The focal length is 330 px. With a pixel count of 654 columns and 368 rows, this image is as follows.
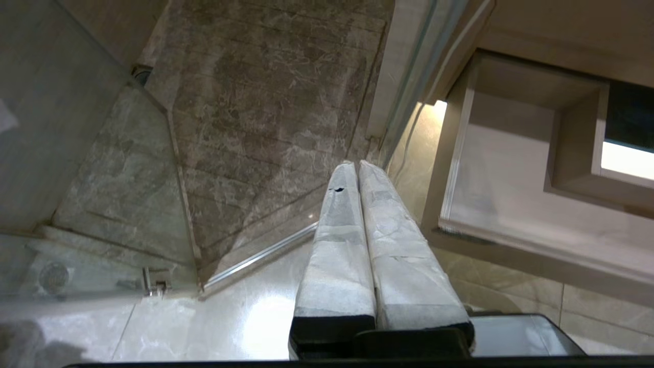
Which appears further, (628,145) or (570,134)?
(628,145)

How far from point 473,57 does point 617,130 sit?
43.7 cm

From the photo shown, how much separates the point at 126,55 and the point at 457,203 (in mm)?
1048

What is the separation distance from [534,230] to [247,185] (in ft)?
2.379

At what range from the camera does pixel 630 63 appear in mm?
589

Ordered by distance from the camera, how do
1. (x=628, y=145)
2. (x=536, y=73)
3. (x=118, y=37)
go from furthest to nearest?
1. (x=118, y=37)
2. (x=628, y=145)
3. (x=536, y=73)

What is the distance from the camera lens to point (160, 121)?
91.0cm

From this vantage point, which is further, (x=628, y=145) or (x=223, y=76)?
(x=223, y=76)

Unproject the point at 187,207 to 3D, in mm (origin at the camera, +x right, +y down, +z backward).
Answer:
(-391, 51, -944)

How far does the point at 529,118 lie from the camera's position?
784mm

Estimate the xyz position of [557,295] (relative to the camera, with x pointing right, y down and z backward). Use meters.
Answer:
(0.647, 0.296, -0.929)

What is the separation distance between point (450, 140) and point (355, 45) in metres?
0.588

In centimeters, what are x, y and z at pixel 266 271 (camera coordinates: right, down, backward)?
(-16.4, 22.4, -91.6)

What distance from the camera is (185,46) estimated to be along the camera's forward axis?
3.566ft

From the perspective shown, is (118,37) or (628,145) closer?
(628,145)

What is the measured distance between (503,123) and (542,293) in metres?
0.507

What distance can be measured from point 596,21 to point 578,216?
40.3 centimetres

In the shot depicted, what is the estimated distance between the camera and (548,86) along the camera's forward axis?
71.9 cm

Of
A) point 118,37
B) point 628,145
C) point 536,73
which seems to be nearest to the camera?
point 536,73

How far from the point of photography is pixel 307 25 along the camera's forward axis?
111.9cm

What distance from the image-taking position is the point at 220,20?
3.680ft

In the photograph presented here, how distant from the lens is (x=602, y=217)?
2.405ft

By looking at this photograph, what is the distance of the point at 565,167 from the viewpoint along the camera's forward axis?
0.706 meters
